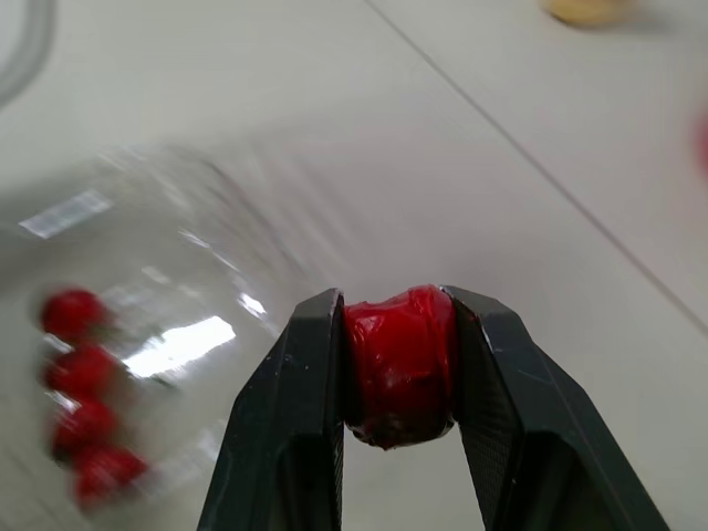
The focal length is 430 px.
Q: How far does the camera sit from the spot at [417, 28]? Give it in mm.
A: approximately 407 millimetres
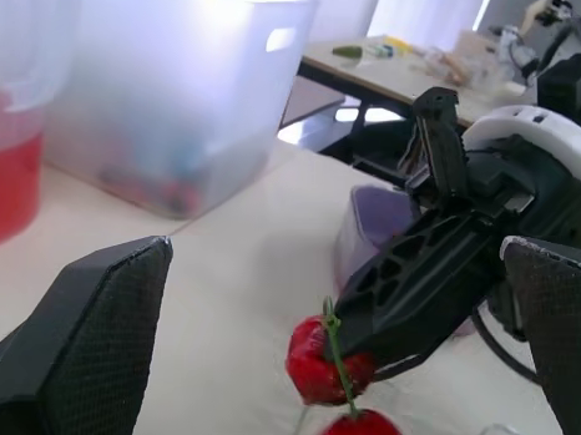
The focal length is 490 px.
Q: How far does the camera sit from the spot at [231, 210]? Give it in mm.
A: approximately 555 millimetres
